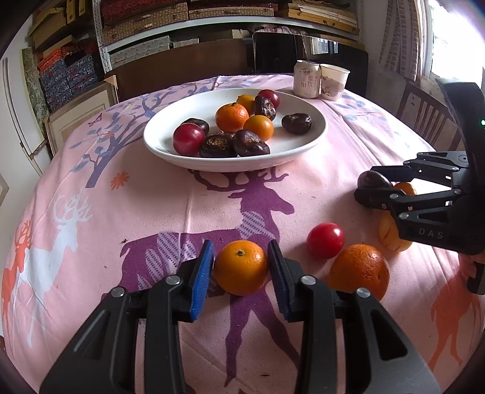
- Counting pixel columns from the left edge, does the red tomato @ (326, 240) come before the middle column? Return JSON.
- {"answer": "no"}
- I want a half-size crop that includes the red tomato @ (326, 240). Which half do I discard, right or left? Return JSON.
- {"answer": "left"}
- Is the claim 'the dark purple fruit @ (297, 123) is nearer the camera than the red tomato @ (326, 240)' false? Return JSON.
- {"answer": "yes"}
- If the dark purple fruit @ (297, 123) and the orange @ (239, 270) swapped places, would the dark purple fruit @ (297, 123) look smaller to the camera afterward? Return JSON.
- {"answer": "no"}
